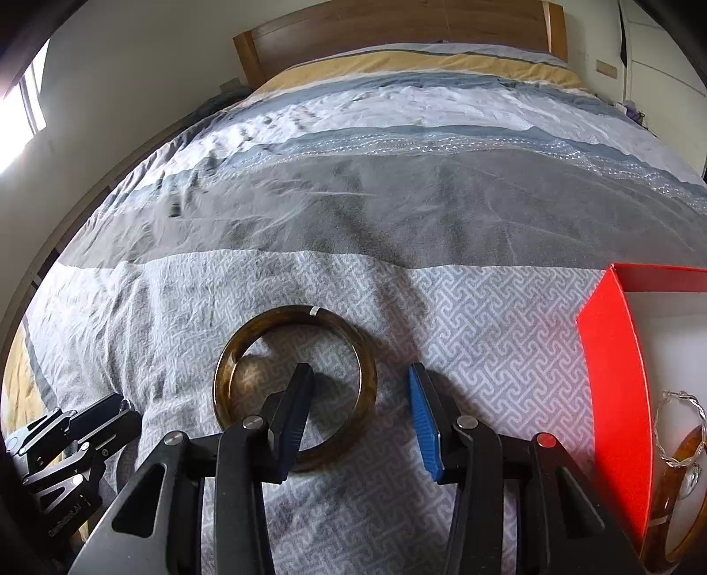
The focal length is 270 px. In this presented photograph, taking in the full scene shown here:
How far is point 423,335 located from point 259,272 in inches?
3.75

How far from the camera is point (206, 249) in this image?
17.8 cm

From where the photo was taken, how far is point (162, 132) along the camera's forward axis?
1102mm

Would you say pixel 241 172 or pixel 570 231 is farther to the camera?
pixel 241 172

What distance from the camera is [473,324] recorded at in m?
0.10

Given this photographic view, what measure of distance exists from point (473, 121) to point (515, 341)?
0.32 m

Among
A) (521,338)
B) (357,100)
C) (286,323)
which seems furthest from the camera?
(357,100)

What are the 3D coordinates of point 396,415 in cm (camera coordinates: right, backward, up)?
(1.4, -9.4, -4.2)

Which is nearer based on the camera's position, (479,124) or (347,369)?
(347,369)

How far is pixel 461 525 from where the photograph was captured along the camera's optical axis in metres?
0.04

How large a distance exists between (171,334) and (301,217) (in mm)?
112

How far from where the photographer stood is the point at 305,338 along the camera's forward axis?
0.12 metres

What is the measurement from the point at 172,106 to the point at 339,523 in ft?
6.66

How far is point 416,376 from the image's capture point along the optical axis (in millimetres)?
94

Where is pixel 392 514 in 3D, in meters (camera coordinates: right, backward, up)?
(0.011, -0.073, -0.073)

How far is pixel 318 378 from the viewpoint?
0.359 feet

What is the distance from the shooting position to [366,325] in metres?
0.12
